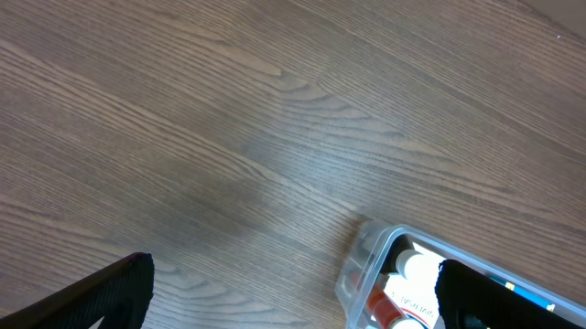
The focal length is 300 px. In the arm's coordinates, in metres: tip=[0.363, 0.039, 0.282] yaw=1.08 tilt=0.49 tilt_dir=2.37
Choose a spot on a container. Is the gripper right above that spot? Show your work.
Container: at (357, 292)
Going straight down, the gripper lands at: (260, 195)
Error right in the image ≈ 0.097 m
Error up in the image ≈ -0.094 m
Image right, in the arm's axes = (cos(yaw), sin(yaw)) = (cos(1.08), sin(1.08)) = (0.471, 0.882)
Image up, in the arm's axes = (-sin(yaw), cos(yaw)) = (-0.882, 0.471)
Move = error right * image right + error up * image up = 0.097 * (0.471, 0.882) + (-0.094) * (-0.882, 0.471) = (0.129, 0.041) m
Target = tip + move = (0.363, 0.039) + (0.129, 0.041) = (0.492, 0.080) m
Length of the move = sqrt(0.129^2 + 0.041^2) = 0.135 m
Lined up (within 0.02 m)? 0.135 >= 0.02, so no
